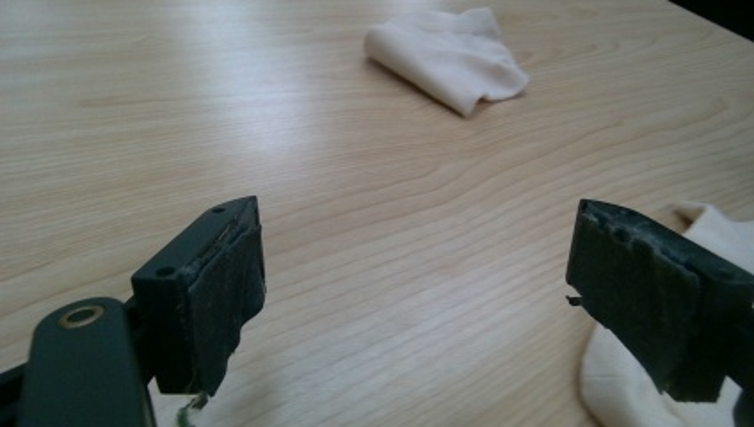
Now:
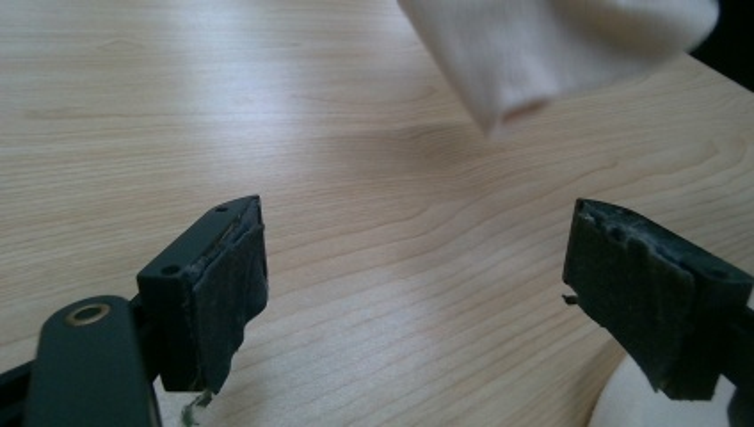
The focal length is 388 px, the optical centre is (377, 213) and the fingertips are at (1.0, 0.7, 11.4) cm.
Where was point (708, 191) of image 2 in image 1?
[715, 144]
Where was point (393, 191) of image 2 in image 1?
[404, 155]
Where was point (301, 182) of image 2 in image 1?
[320, 149]
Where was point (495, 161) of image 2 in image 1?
[501, 124]
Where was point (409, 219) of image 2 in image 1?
[419, 178]
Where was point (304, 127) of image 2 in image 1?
[321, 102]
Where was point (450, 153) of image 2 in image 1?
[458, 120]
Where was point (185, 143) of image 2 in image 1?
[214, 120]
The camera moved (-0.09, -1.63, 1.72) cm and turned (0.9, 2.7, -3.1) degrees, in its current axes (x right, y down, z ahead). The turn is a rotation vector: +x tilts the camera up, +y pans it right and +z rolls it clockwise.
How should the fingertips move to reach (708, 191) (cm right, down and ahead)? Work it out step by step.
Match in image 1: (715, 144)
Lens distortion: small
Without the rotation = (715, 144) rotated by (-0.9, -2.7, 3.1) degrees = (686, 170)
Shift in x = 686 − 708 = -22 px
Pixels from centre = 686 − 377 = 309 px
Depth = (focal length × move right − pixels from centre × move ahead) / shift = (388 × (-0.09) − 309 × 1.72) / (-22) = (-34.92 − 531.48) / (-22) = -566.4 / (-22) = 25.7 cm
Right of the camera ≈ 22.3 cm
Down from the camera ≈ -1.5 cm
Offset = (right, down, depth) − fingertips = (22.3, -1.5, 25.7) − (1.0, 0.7, 11.4) = (21.3, -2.2, 14.3) cm
Would closing now pinch that exact spot? no
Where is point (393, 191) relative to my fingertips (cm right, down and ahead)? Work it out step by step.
Match in image 1: (404, 155)
Lens distortion: small
Without the rotation = (404, 155) rotated by (-0.9, -2.7, 3.1) degrees = (389, 162)
Shift in y = 162 − 191 = -29 px
Pixels from centre = 162 − 213 = -51 px
Depth = (focal length × move down − pixels from centre × move ahead) / shift = (388 × (-1.63) − (-51) × 1.72) / (-29) = (-632.44 − (-87.72)) / (-29) = -544.72 / (-29) = 18.8 cm
Right of the camera = (x − centre x) × depth / focal length = (393 − 377) × 18.8 / 388 = 0.8 cm
Down from the camera = (y − centre y) × depth / focal length = (191 − 213) × 18.8 / 388 = -1.1 cm
Offset = (right, down, depth) − fingertips = (0.8, -1.1, 18.8) − (1.0, 0.7, 11.4) = (-0.2, -1.8, 7.4) cm
Would closing now pinch that exact spot? no
